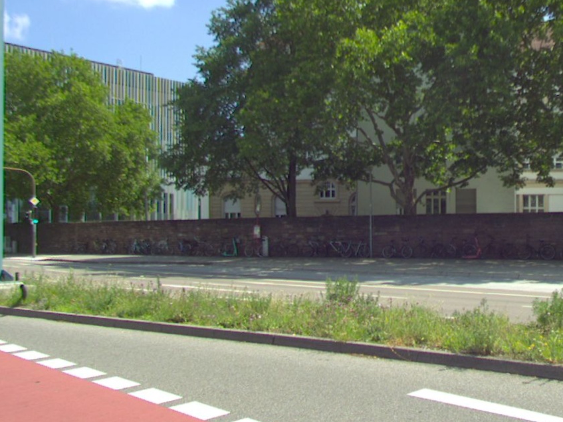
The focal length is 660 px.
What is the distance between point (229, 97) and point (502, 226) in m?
16.4

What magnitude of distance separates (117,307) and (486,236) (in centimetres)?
2348

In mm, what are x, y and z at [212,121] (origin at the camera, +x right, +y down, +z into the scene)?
(-3456, -4495, 35381)

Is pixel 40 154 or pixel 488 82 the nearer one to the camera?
pixel 488 82

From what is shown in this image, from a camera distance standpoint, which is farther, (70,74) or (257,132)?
(70,74)

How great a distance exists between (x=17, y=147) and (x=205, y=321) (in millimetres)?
44776

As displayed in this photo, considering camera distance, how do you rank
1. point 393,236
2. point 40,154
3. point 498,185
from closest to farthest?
point 393,236 → point 498,185 → point 40,154

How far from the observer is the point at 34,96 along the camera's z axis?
55.3 metres

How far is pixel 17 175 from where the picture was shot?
50.0 meters

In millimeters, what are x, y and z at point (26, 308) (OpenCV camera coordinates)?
(-4147, 1586, 11810)

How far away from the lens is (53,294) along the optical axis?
13144mm

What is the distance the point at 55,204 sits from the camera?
55.9 metres

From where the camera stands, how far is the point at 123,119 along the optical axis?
189 feet

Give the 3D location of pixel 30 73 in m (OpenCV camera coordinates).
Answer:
(-19.64, -10.68, 56.85)

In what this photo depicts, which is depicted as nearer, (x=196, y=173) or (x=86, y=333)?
(x=86, y=333)

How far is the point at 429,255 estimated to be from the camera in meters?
32.7

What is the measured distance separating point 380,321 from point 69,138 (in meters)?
48.3

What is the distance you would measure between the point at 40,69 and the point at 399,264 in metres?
38.2

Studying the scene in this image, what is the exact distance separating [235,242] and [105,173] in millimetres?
26572

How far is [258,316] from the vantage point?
879 centimetres

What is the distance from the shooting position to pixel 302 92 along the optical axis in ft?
100

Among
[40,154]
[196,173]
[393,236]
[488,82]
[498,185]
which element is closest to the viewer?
[488,82]

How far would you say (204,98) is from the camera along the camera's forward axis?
37.0 meters
